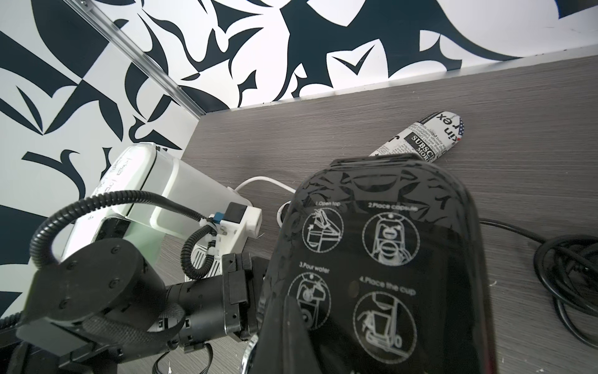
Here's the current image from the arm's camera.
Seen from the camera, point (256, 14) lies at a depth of 43 cm.
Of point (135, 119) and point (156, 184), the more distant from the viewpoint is point (135, 119).
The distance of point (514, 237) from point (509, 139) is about 13 cm.
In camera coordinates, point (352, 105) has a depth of 44 cm.
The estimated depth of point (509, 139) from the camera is 29 cm.
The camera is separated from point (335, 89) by 52 cm.
